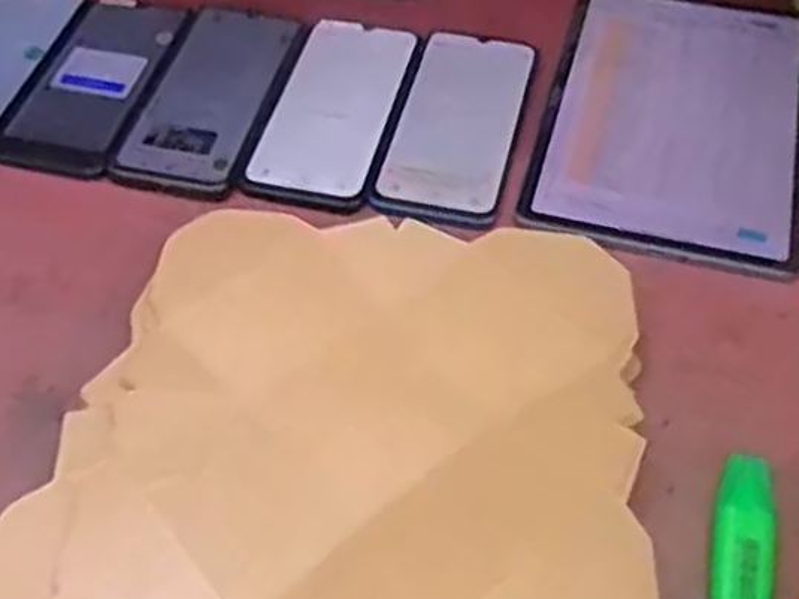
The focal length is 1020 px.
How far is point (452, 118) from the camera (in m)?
0.644
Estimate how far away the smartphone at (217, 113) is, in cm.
66.1
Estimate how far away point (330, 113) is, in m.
0.652
